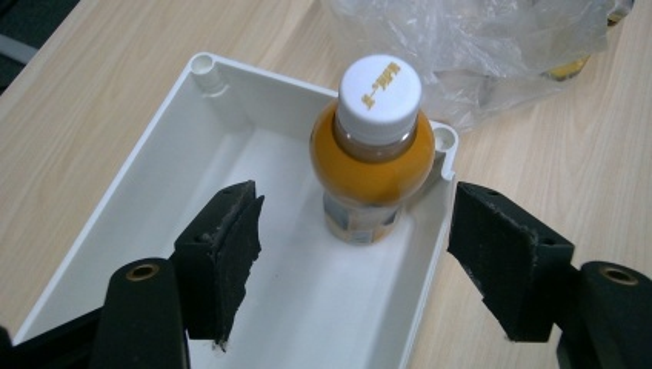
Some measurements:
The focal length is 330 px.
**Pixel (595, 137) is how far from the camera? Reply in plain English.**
28.5 cm, roughly.

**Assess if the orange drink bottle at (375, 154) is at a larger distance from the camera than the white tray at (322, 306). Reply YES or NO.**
NO

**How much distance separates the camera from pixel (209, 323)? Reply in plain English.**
I'd say 7.2 cm.

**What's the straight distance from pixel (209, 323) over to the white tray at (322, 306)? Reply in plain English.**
Looks like 19.4 cm.

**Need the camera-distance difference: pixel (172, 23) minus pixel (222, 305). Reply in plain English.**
by 28.5 cm

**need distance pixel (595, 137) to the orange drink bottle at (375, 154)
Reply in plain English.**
Roughly 26.2 cm.

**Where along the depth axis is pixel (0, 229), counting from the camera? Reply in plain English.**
About 29.3 cm from the camera.

